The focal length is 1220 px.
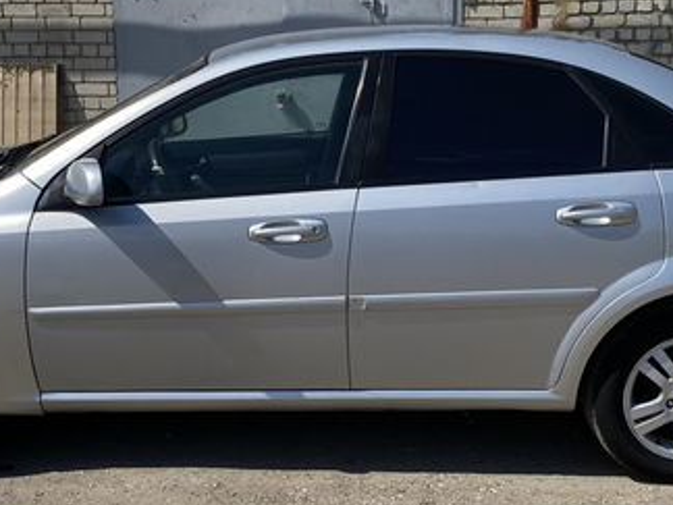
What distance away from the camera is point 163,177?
4354 millimetres

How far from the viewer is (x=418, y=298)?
14.0ft

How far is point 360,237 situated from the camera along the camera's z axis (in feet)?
13.9

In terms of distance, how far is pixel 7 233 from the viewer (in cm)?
427

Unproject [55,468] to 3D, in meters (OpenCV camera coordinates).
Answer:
(-1.06, 0.82, 4.57)

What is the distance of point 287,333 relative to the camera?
170 inches

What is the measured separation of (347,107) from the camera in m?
4.42

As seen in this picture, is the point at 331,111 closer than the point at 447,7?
Yes

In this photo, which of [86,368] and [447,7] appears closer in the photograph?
[86,368]

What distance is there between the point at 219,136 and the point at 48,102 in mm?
5355

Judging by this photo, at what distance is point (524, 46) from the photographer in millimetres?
4482

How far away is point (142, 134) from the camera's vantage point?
4359mm

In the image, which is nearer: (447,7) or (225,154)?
(225,154)

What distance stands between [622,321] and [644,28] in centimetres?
576

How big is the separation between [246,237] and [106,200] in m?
0.51

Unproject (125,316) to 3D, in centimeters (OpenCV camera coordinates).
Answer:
(-75, 23, 430)

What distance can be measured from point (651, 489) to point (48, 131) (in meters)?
6.34

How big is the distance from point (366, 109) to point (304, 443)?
1360mm

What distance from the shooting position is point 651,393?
440 centimetres

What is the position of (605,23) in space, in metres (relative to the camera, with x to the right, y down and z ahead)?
(2.09, -1.77, 9.52)

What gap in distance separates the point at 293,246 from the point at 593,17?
5.94 m
